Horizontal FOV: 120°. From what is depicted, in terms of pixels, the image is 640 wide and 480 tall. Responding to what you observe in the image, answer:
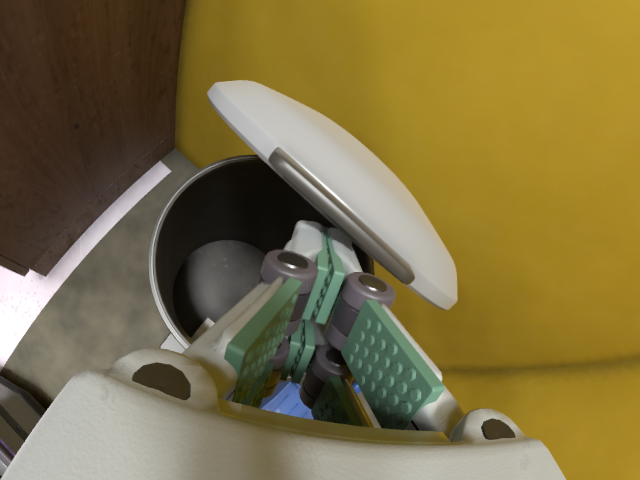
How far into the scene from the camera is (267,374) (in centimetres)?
8.2

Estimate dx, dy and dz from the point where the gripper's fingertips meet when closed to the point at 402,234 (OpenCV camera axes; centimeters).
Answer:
(4.2, -2.4, 0.5)

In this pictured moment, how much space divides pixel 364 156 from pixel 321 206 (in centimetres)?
6.8

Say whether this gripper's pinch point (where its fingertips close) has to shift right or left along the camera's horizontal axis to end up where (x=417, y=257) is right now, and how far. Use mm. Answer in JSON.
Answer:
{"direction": "right", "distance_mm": 50}

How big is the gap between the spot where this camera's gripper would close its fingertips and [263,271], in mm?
47

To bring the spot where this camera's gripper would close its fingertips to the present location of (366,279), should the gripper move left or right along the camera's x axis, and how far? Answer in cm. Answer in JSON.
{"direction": "right", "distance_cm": 1.9}

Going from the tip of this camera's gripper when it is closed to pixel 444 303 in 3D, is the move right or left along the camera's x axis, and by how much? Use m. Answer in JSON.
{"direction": "right", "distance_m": 0.076}

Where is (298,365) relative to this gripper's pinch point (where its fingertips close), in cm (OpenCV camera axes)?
(-0.3, 2.4, -2.4)

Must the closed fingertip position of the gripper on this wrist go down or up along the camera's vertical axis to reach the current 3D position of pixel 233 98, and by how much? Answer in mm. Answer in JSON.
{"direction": "up", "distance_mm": 93}

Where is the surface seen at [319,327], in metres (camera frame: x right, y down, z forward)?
(0.000, 0.033, 0.112)

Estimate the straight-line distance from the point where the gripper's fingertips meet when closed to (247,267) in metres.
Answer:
0.511

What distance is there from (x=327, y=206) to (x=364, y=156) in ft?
0.222

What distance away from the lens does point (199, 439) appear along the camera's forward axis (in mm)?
27

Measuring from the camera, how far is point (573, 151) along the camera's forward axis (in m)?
0.207

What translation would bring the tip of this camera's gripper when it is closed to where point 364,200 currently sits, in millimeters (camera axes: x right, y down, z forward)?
(24, -38, -1)

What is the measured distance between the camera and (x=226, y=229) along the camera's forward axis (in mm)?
549

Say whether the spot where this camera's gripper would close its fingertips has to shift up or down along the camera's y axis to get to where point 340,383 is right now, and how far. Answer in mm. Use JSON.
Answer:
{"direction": "down", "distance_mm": 23}

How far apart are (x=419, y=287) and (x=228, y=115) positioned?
0.124 meters

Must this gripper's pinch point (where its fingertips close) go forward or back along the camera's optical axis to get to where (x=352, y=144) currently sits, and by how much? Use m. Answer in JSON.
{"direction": "forward", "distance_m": 0.032}

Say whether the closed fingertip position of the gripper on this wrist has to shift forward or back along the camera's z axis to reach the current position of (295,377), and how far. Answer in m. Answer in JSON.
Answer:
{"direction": "back", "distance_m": 0.022}
